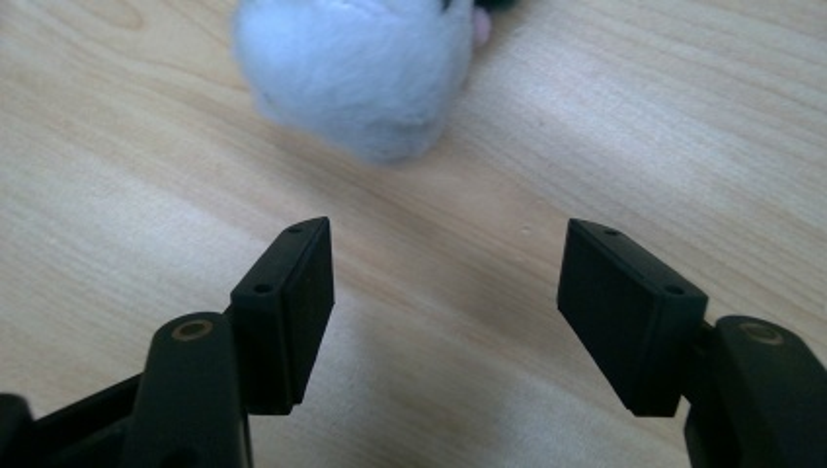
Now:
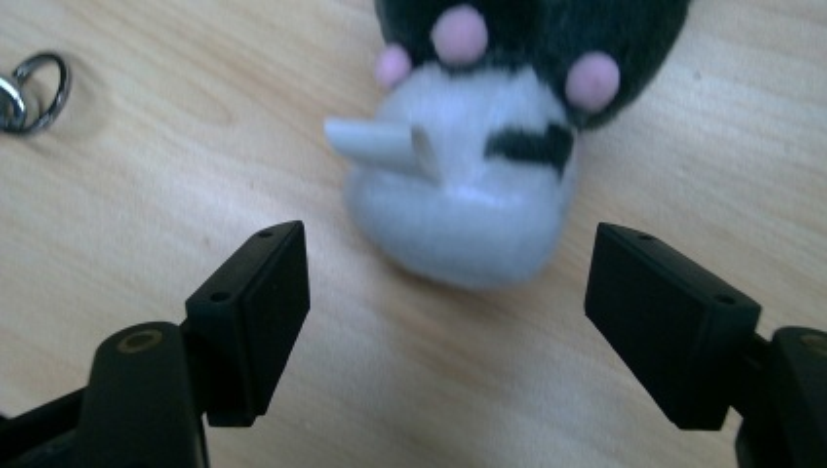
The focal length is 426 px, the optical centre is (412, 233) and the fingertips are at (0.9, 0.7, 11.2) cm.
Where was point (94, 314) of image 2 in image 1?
out of view
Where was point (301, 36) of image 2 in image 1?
out of view
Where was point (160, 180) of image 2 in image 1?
[63, 86]
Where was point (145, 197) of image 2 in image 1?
[45, 105]
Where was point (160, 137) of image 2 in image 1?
[66, 42]
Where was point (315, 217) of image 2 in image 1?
[231, 124]
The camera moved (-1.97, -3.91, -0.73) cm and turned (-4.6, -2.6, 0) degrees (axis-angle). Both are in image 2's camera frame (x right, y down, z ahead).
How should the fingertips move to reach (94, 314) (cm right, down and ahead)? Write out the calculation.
Match in image 1: out of view, so can't triangulate
Depth ≈ 14.8 cm
Right of the camera ≈ -11.2 cm
Down from the camera ≈ 2.9 cm
Offset = (right, down, depth) - fingertips = (-11.2, 2.9, 14.8) - (0.9, 0.7, 11.2) = (-12.1, 2.2, 3.6) cm
Between the fingers? no
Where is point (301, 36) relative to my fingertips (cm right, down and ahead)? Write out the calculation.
Match in image 1: out of view, so can't triangulate
Depth ≈ 13.1 cm
Right of the camera = (x - centre x) × depth / focal length = (301 - 412) × 13.1 / 426 = -3.4 cm
Down from the camera = (y - centre y) × depth / focal length = (36 - 233) × 13.1 / 426 = -6.1 cm
Offset = (right, down, depth) - fingertips = (-3.4, -6.1, 13.1) - (0.9, 0.7, 11.2) = (-4.3, -6.8, 1.9) cm
Between the fingers? no
